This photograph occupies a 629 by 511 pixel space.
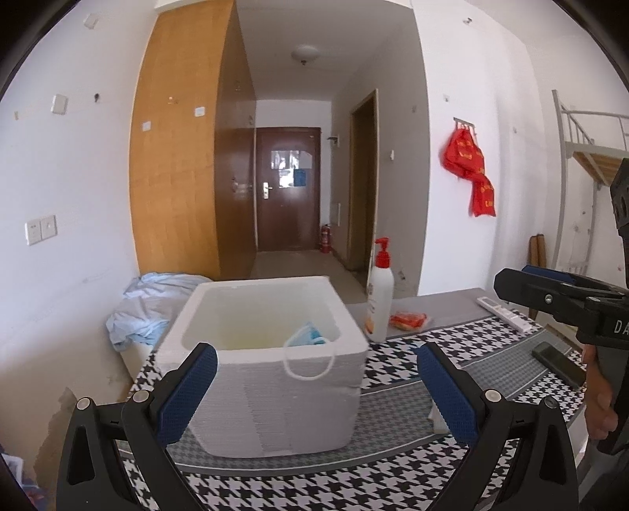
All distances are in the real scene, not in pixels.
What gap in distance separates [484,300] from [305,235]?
3517 millimetres

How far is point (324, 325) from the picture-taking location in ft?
0.878

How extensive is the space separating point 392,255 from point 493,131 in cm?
136.0

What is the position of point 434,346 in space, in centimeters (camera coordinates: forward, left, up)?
(9.8, -5.4, -3.3)

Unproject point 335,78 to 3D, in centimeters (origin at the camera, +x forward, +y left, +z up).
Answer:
(240.4, -24.7, 254.7)

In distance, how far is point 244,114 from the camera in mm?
2073

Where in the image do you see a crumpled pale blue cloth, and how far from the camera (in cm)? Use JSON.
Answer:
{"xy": [146, 311], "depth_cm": 97.6}

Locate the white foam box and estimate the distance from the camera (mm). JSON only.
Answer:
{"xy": [252, 401], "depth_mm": 181}

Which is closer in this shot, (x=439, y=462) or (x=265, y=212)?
(x=439, y=462)

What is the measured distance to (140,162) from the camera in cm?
106.0

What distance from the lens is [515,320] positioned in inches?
17.82

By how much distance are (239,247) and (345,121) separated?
212.9cm

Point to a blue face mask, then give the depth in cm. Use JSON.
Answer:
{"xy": [309, 336], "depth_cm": 20.8}

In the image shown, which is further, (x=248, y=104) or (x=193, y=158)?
(x=248, y=104)

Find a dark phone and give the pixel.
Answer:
[558, 364]

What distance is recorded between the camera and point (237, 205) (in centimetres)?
201.0

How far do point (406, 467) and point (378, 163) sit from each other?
7.217ft

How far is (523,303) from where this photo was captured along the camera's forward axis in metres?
0.100

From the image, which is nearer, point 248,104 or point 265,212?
point 248,104

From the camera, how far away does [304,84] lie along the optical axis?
2.598 m

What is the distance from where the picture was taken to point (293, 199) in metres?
3.725
